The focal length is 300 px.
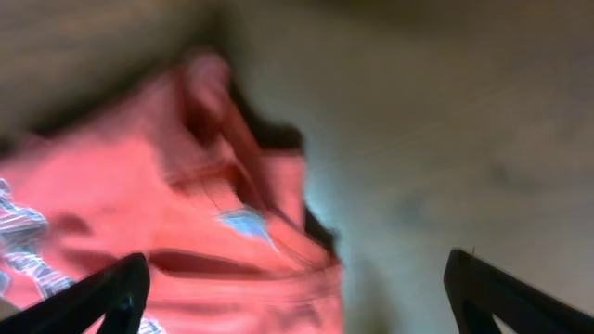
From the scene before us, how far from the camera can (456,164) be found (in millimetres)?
229

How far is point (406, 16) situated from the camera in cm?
19.8

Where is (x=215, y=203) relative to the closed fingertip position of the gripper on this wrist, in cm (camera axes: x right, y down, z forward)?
(-4.8, -1.1, 9.2)

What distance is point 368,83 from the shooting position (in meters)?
0.210

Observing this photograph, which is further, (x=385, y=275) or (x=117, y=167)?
(x=385, y=275)

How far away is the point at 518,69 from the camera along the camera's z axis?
20.8cm

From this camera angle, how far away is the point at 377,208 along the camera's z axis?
24.0 centimetres

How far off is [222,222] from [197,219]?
0.017 metres

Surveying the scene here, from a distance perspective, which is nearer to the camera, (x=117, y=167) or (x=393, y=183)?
(x=117, y=167)

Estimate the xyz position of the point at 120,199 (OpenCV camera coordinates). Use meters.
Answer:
(-0.111, 0.022, 0.190)

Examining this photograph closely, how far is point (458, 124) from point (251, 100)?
0.500 feet

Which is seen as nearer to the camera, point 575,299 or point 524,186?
point 524,186

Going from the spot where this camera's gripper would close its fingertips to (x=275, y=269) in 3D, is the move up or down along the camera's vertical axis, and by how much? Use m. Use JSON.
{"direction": "down", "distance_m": 0.043}

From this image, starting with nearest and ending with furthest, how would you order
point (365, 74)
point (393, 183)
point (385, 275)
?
1. point (365, 74)
2. point (393, 183)
3. point (385, 275)

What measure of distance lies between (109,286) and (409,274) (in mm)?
243

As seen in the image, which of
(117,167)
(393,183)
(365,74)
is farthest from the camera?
(393,183)

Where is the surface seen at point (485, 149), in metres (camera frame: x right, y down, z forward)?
(0.145, -0.012, 0.226)

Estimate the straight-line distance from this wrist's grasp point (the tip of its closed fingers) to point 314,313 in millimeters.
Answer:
174

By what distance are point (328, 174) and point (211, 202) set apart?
0.091 metres

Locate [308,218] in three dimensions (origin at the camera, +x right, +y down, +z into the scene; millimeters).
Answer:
(11, 42, 242)

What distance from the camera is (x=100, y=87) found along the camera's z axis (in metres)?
0.209

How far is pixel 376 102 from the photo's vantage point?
215mm

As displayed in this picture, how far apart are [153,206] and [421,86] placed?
19.9 centimetres

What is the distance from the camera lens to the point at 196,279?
21.8 centimetres

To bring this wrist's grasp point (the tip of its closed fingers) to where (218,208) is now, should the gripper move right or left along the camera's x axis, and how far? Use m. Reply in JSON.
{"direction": "left", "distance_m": 0.047}

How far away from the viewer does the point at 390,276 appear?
25.9 centimetres

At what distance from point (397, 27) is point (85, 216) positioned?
240mm
